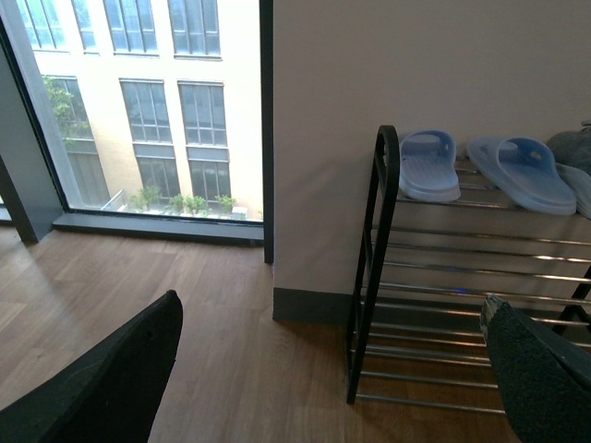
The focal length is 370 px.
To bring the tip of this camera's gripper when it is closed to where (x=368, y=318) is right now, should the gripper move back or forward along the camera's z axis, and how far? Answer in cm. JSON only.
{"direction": "forward", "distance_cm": 48.3}

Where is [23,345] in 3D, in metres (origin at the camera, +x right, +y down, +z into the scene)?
(-0.640, 0.281, 0.861)

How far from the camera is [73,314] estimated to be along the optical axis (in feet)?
3.098

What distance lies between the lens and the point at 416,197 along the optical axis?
48.9 centimetres

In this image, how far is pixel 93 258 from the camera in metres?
1.123

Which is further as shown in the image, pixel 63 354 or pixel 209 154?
pixel 209 154

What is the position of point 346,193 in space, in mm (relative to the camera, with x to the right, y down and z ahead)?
(99, -64, 699)

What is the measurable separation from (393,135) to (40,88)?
1.170 metres

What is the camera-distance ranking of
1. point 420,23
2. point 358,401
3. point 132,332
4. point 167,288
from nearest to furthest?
point 132,332
point 420,23
point 358,401
point 167,288

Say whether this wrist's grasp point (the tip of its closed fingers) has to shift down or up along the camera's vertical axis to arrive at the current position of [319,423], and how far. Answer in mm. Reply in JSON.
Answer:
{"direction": "down", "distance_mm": 367}

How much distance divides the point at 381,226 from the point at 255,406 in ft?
1.578

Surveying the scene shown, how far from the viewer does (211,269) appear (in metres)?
1.099

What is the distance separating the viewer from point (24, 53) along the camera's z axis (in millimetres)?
1077

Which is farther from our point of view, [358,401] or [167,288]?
[167,288]

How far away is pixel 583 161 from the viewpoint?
50.7cm

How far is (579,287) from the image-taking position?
2.368 ft

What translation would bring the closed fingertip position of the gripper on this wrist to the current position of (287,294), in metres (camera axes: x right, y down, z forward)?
(-0.026, 0.144, 0.795)

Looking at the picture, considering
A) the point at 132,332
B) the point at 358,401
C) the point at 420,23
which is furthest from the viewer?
the point at 358,401

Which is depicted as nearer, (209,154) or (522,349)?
(522,349)

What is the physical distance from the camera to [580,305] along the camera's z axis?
73.0 cm

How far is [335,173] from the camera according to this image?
0.681 m

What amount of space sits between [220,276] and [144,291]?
21.0 cm

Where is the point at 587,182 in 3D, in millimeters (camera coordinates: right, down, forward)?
(380, -58, 473)

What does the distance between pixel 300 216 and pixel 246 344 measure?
1.152 feet

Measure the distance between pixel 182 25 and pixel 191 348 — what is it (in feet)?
2.712

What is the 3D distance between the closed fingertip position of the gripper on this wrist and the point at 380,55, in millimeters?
557

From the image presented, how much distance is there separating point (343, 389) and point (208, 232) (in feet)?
2.333
